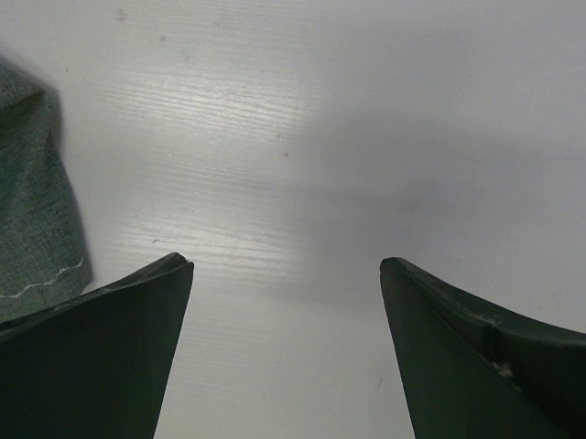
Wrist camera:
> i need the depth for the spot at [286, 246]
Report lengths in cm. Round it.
26 cm
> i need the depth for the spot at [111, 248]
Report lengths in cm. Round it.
26 cm
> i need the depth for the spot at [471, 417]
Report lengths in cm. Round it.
8 cm
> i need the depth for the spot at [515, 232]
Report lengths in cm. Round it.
26 cm
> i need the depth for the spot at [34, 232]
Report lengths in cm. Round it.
24 cm
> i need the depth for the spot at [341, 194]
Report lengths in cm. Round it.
25 cm
